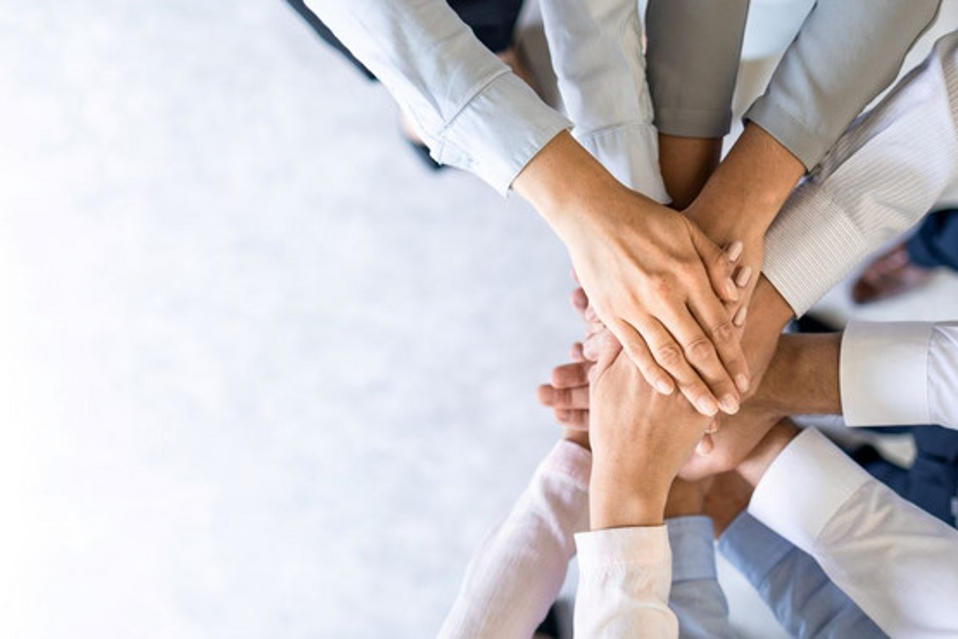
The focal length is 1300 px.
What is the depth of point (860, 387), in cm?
100.6
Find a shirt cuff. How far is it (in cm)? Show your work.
Location: (812, 246)
Opposite edges: (796, 313), (827, 194)
Span in pixels = √((827 - 796)² + (313 - 194)²) = 123 px
True span ≈ 9.5 cm
Distance = focal length × true span / span in pixels = 1300 × 9.5 / 123 = 100.4 cm
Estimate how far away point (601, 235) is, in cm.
95.4
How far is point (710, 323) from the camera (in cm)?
96.9
